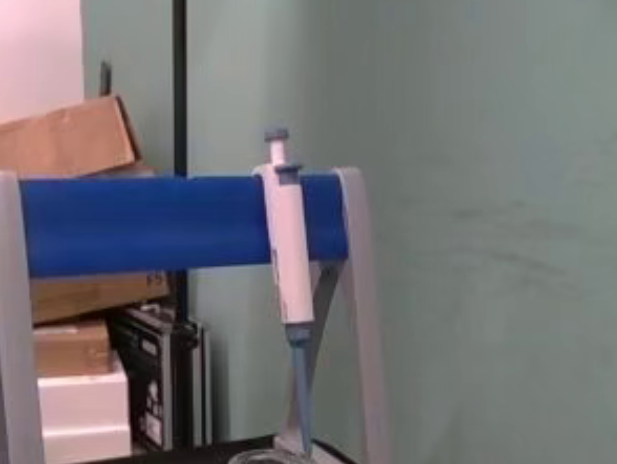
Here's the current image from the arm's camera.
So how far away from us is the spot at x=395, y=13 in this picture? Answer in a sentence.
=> From the lens, the spot at x=395, y=13 is about 116 centimeters away.
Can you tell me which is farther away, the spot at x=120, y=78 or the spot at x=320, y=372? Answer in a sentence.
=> Of the spot at x=120, y=78 and the spot at x=320, y=372, the one farther from the camera is the spot at x=120, y=78.
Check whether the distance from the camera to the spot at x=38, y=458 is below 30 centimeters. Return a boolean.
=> False
